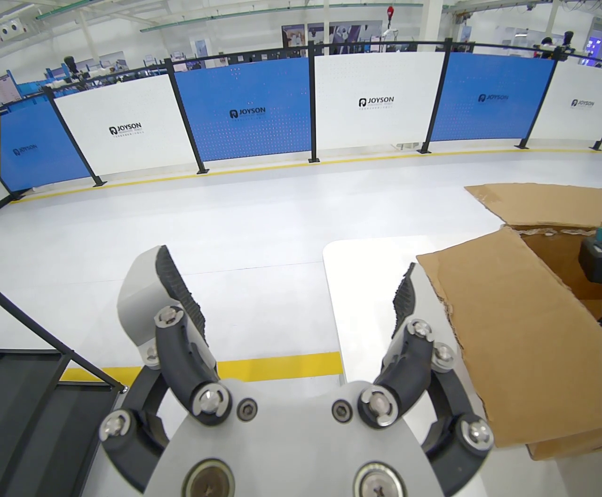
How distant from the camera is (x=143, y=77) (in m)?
2.152

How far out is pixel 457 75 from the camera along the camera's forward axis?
2.206 m

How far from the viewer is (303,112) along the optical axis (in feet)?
7.831

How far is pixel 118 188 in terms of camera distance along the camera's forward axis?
2.502 m

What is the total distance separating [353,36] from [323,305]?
904.6 centimetres

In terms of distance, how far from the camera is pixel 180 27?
608.6 cm

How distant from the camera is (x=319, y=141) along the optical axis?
8.434 ft

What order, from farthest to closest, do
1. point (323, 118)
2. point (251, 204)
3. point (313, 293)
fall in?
point (323, 118) → point (251, 204) → point (313, 293)

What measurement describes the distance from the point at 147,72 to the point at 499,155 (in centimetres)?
406.2

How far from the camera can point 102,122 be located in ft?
7.540

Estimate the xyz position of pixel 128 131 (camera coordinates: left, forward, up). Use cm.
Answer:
(177.6, 237.5, 132.9)

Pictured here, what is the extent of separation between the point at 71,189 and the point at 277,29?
7851 mm

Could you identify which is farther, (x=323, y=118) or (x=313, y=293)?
(x=323, y=118)

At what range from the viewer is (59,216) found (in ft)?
6.966

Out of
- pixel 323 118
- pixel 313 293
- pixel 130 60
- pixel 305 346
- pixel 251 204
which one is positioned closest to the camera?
pixel 305 346

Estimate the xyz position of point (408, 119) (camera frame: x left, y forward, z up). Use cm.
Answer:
(-133.5, 246.5, 149.5)

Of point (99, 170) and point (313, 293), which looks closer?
point (313, 293)

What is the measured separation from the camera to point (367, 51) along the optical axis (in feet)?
7.025

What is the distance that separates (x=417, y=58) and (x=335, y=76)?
846 mm

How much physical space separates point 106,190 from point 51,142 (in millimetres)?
861

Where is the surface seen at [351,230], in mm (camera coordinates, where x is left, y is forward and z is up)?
(-444, 1637, 153)

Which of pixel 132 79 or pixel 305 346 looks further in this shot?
pixel 132 79

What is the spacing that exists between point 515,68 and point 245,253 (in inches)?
135.82
